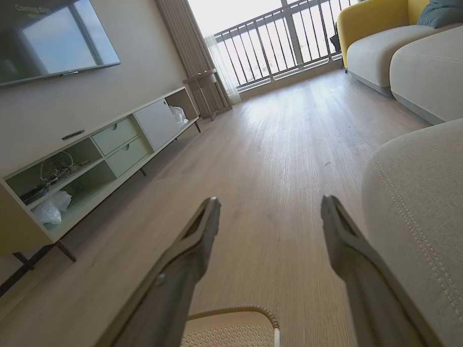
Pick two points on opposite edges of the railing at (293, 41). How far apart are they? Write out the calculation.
Physical span ~ 77.9 cm
Endpoints: (281, 7), (304, 68)
Span in pixels = sqrt((304 - 281)**2 + (68 - 7)**2) = 65 px
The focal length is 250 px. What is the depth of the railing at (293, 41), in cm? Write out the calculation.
Depth = focal length * physical span / span in pixels = 250 * 77.9 / 65 = 299.6 cm
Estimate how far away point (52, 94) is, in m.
1.530
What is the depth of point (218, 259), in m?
0.866
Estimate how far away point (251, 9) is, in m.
3.097
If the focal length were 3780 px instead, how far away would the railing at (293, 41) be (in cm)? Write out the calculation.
Depth = focal length * physical span / span in pixels = 3780 * 77.9 / 65 = 4530.2 cm
